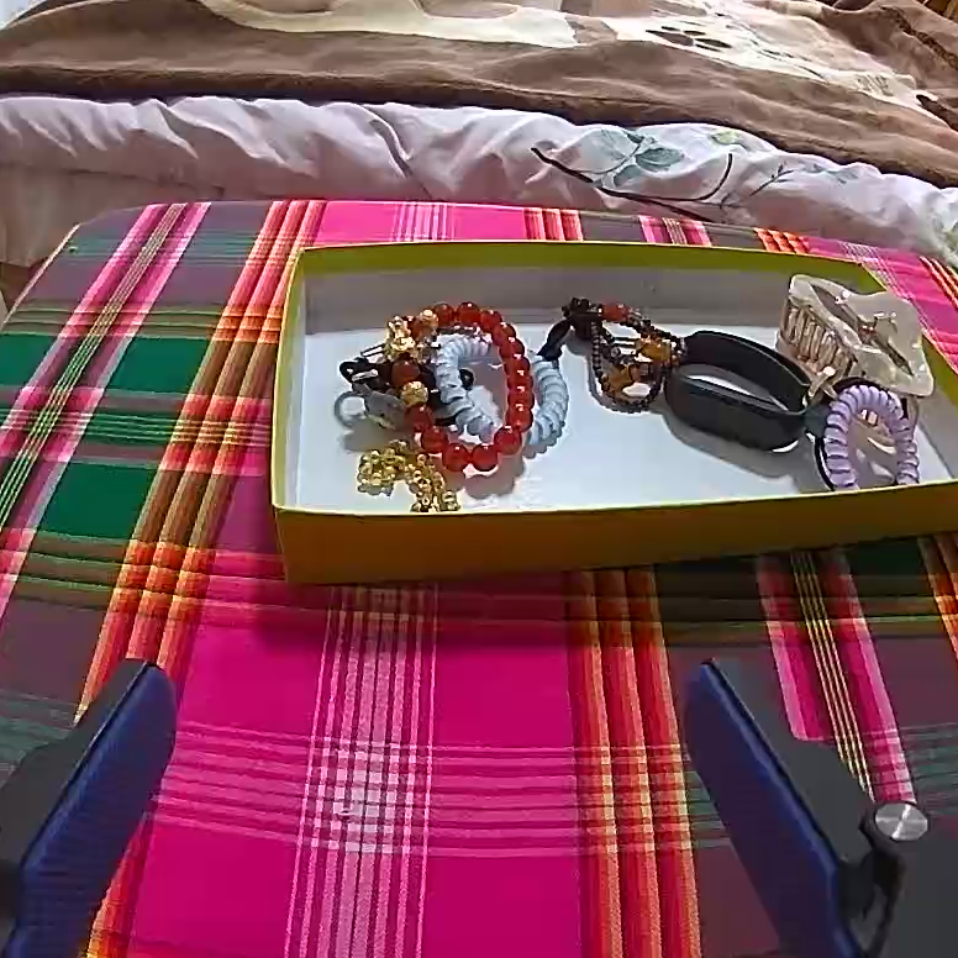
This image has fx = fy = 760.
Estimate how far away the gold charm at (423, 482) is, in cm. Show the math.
Actual span ≈ 3.7 cm
Edges: (361, 456), (459, 498)
Apparent span = √((459 − 361)² + (498 − 456)²) = 107 px
Distance = focal length × actual span / apparent span = 760 × 3.7 / 107 = 26.3 cm
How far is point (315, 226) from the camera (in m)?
0.39
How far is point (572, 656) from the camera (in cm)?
21.7
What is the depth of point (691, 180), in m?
0.63
